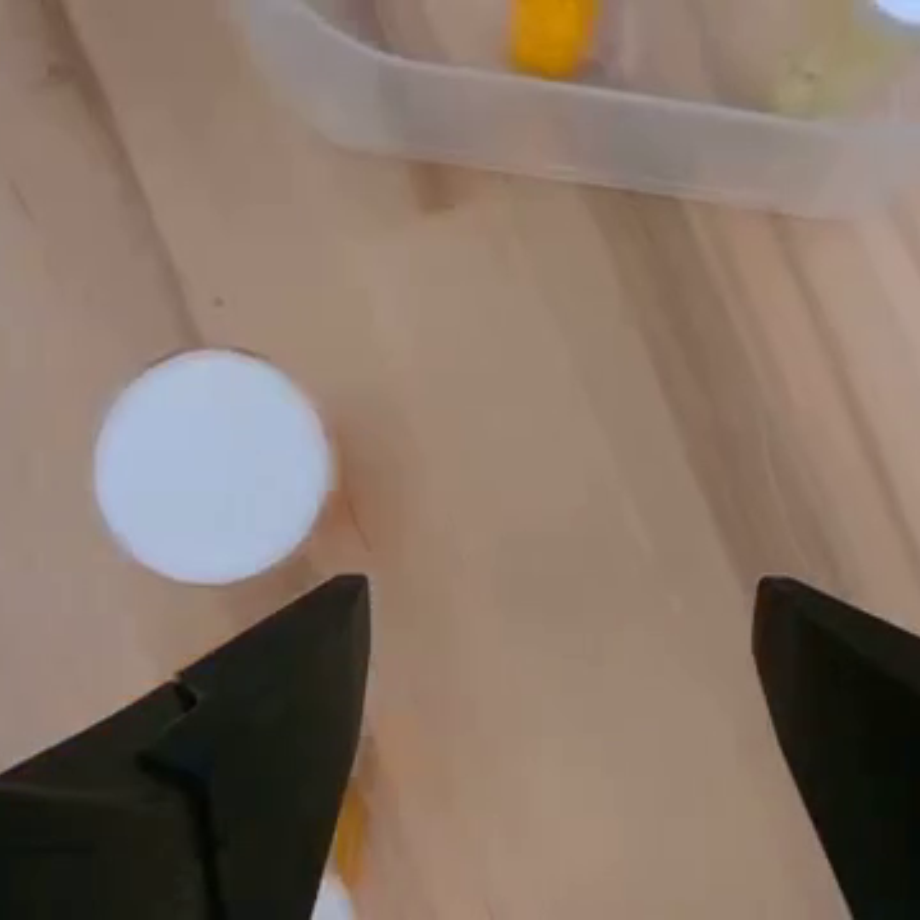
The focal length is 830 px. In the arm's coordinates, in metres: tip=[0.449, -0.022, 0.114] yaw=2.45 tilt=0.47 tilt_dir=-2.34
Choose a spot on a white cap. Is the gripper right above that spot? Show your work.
White cap: at (213, 448)
Going straight down, the gripper lands at: (518, 579)
Error right in the image ≈ -0.061 m
Error up in the image ≈ 0.027 m
Image right, in the arm's axes = (cos(yaw), sin(yaw)) = (cos(2.45), sin(2.45)) = (-0.770, 0.638)
Image up, in the arm's axes = (-sin(yaw), cos(yaw)) = (-0.638, -0.770)
Move = error right · image right + error up · image up = -0.061 · (-0.770, 0.638) + 0.027 · (-0.638, -0.770) = (0.030, -0.060) m
Goal = tip + move = (0.449, -0.022) + (0.030, -0.060) = (0.479, -0.082) m
Length of the move = √(0.030² + (-0.060)²) = 0.067 m
Lined up (within 0.02 m)? 0.067 ≥ 0.02, so no
